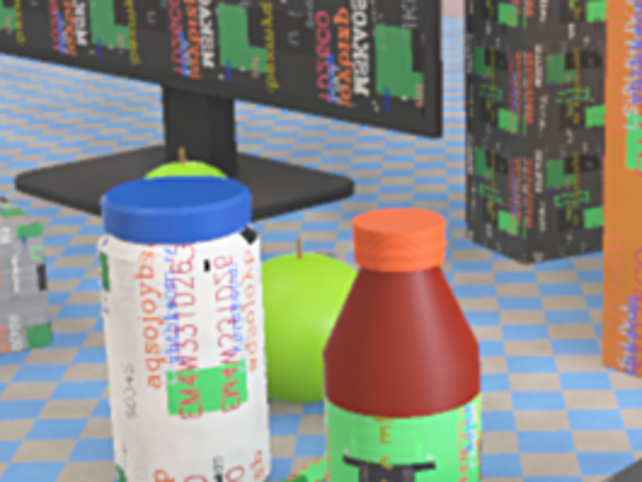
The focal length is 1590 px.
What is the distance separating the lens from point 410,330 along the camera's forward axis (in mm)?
506

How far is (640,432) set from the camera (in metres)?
0.707

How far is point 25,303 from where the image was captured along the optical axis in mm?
842

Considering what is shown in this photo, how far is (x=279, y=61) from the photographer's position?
105.3 centimetres

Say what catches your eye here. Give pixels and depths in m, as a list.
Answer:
- jar (185, 340): 0.624 m
- box (536, 83): 0.935 m

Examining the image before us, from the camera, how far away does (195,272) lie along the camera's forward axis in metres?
0.617
